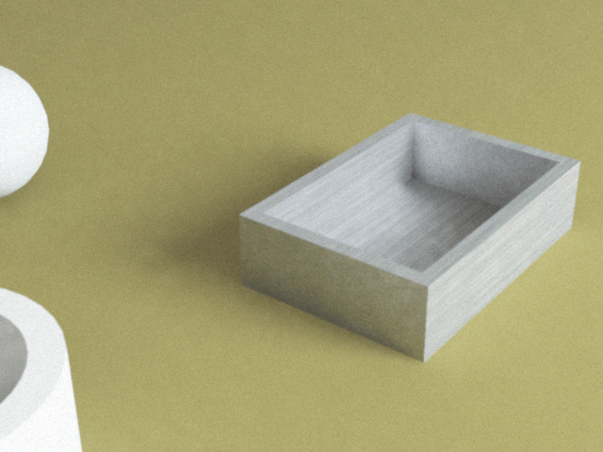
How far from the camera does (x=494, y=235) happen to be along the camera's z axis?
410 mm

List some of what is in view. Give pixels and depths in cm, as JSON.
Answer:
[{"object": "tray", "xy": [410, 224], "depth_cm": 47.8}]

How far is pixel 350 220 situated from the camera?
1.579ft

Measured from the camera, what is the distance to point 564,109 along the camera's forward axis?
59.8cm

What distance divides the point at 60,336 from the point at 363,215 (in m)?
0.194

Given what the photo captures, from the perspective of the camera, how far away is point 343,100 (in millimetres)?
613

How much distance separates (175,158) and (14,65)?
0.181 meters

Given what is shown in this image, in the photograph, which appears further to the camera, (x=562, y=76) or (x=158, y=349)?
(x=562, y=76)

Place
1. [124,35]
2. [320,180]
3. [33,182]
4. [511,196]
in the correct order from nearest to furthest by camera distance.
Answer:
[320,180]
[511,196]
[33,182]
[124,35]

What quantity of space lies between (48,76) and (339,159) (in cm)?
26.0

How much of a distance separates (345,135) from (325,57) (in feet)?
0.393

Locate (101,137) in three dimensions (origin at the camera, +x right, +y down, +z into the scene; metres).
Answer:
(-0.109, -0.048, 0.570)

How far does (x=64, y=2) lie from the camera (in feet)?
2.561

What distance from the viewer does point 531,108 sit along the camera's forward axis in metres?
0.600

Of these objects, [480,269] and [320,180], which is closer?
[480,269]

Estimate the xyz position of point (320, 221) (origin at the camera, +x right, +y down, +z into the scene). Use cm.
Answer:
(0.9, -0.2, 46.2)

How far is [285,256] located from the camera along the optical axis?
16.37 inches

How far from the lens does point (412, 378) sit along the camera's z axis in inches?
15.13
